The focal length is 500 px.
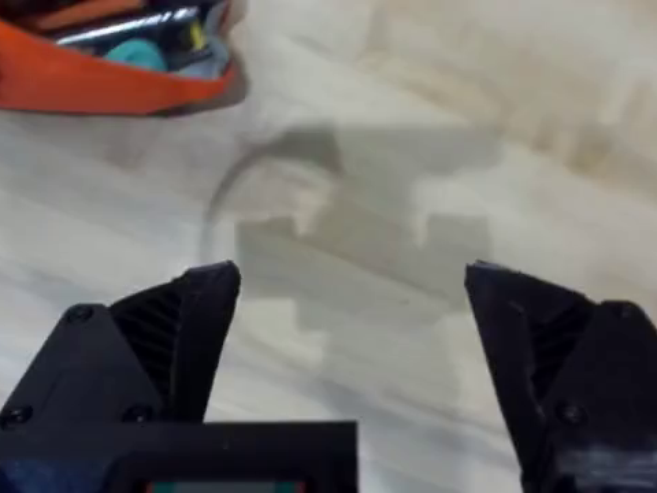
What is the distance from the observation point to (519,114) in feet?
1.219

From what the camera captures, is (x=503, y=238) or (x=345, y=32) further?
(x=503, y=238)

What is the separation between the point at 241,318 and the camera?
0.384 meters

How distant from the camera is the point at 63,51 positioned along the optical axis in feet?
0.905

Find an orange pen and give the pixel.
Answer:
(85, 14)

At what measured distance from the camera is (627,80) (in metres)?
0.372

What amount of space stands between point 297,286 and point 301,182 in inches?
3.10

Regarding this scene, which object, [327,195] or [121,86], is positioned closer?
[121,86]

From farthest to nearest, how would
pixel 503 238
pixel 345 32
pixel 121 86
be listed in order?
pixel 503 238
pixel 345 32
pixel 121 86

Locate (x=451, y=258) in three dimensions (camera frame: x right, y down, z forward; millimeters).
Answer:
(95, 9, 385)

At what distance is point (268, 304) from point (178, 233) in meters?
0.085

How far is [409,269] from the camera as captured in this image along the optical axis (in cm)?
38.5

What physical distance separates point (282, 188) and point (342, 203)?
0.046 m

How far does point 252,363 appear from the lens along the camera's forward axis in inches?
15.38

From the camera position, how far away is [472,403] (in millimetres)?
407

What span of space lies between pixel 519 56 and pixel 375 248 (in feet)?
0.586

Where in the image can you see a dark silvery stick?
[130, 28]

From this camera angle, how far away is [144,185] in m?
0.364

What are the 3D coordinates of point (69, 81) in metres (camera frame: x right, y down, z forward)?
(-0.150, -0.096, 0.294)
